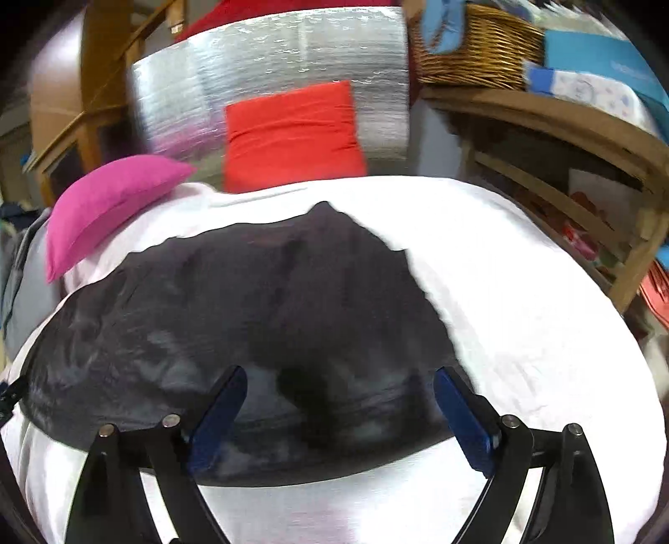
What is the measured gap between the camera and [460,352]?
20.6cm

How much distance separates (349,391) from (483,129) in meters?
0.986

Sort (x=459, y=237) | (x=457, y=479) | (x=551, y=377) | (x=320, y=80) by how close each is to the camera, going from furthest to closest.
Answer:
(x=320, y=80), (x=459, y=237), (x=551, y=377), (x=457, y=479)

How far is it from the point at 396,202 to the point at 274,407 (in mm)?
405

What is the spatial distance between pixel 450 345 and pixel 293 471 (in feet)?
0.390

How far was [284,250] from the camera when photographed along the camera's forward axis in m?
0.245

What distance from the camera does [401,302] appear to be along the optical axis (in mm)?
188

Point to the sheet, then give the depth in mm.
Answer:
[522, 293], 251 mm

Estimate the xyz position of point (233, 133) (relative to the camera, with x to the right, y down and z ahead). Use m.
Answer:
(-0.318, -0.483, 0.624)

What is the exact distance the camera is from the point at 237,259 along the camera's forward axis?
0.237 metres

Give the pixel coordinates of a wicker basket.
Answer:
(481, 50)

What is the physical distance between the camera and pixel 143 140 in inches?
24.31

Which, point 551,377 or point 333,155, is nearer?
point 551,377

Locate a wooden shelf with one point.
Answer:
(564,125)

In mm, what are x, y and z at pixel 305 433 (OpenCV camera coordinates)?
(-18, 73, 122)

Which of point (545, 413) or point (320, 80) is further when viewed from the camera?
point (320, 80)

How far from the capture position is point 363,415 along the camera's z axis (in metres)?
0.128

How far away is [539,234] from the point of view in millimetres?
353

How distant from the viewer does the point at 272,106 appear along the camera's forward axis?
1.983 ft

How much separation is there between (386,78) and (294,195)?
54.1 cm
